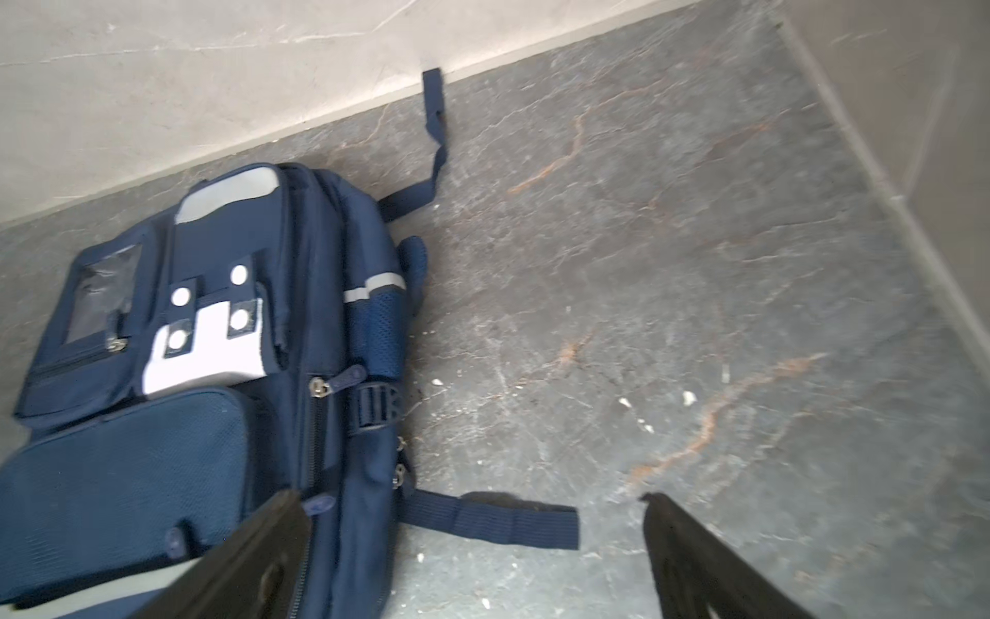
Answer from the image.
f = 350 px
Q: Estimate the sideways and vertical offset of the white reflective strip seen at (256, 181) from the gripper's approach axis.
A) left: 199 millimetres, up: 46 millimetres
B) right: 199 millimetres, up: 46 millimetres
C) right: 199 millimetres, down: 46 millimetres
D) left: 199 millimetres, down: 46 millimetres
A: A) left: 199 millimetres, up: 46 millimetres
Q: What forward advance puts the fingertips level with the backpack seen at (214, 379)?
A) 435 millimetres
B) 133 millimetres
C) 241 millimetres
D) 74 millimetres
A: B) 133 millimetres
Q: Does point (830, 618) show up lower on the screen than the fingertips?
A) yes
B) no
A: A) yes
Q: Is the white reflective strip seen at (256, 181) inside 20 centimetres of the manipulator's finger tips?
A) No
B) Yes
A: A) No
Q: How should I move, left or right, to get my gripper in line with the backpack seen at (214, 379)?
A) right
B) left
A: B) left
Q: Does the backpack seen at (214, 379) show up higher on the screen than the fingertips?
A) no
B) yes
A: B) yes
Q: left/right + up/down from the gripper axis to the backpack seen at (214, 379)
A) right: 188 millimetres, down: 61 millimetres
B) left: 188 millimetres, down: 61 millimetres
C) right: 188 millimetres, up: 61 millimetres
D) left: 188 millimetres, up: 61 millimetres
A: B) left: 188 millimetres, down: 61 millimetres
